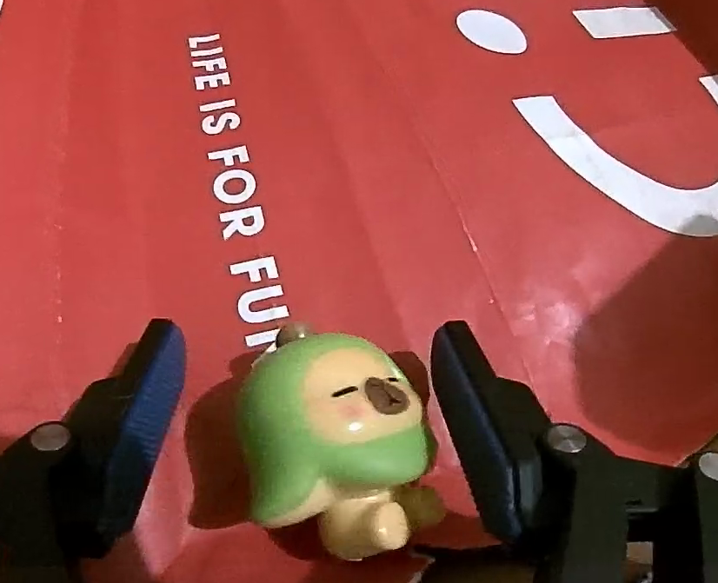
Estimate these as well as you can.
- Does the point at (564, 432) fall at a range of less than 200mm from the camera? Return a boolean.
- true
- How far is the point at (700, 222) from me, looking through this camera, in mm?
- 168mm
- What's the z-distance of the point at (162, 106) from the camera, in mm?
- 168mm
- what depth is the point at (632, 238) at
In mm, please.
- 161mm
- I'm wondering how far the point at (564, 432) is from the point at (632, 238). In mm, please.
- 102mm
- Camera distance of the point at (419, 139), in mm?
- 171mm
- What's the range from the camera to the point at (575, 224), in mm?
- 161mm
